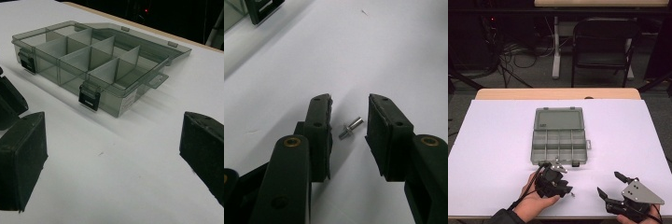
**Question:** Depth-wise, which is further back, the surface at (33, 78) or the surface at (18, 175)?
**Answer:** The surface at (33, 78).

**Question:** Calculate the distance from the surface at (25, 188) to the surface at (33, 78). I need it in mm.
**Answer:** About 239 millimeters.

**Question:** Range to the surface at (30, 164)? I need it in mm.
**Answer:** About 73 millimeters.

